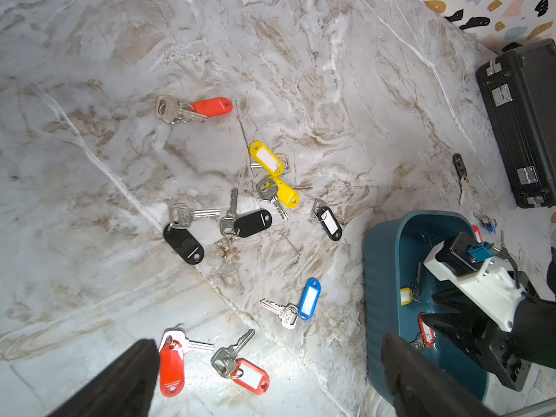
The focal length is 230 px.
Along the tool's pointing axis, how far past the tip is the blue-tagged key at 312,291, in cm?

15.8 cm

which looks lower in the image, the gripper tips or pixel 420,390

pixel 420,390

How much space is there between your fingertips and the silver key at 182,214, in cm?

18.2 cm

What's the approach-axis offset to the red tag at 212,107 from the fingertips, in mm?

223 mm

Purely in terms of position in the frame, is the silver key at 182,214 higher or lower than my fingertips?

higher

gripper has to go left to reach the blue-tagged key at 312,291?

no

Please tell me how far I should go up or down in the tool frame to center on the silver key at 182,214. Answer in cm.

2.0 cm down

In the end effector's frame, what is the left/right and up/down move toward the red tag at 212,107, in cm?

6.5 cm to the left / 7.1 cm up

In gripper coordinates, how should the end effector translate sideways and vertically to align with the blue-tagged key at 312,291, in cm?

5.2 cm to the right / 12.1 cm down

